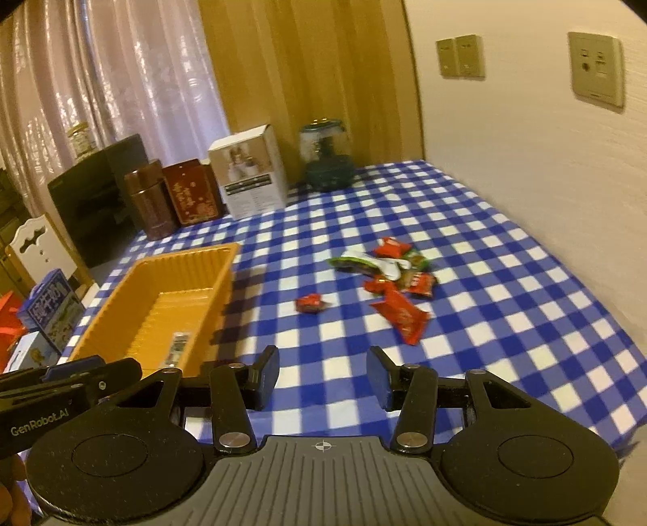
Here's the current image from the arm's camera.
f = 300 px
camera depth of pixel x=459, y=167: 24in
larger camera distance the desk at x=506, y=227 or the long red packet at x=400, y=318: the desk
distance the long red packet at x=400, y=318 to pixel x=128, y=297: 17in
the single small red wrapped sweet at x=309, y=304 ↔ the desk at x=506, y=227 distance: 14in
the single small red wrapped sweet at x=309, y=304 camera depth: 15in
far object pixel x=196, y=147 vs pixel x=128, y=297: pixel x=196, y=147
